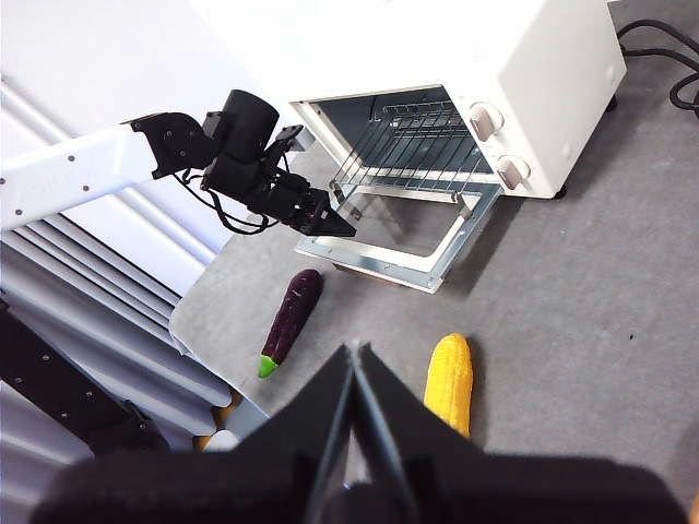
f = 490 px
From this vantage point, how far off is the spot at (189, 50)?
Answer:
1402 millimetres.
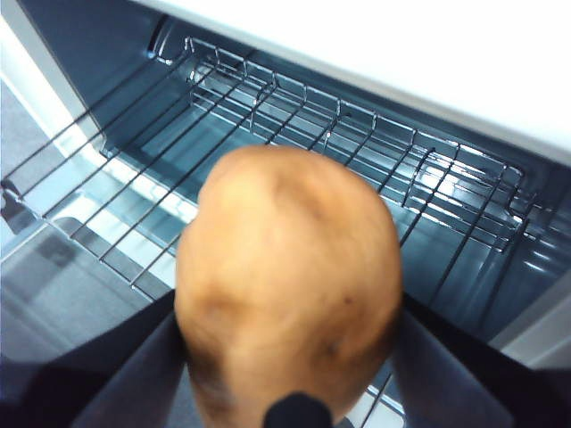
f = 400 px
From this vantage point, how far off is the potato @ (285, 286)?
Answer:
82 millimetres.
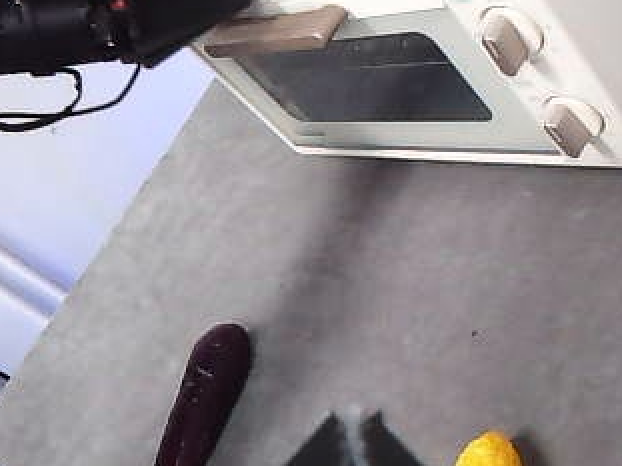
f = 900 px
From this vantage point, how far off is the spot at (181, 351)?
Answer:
797 millimetres.
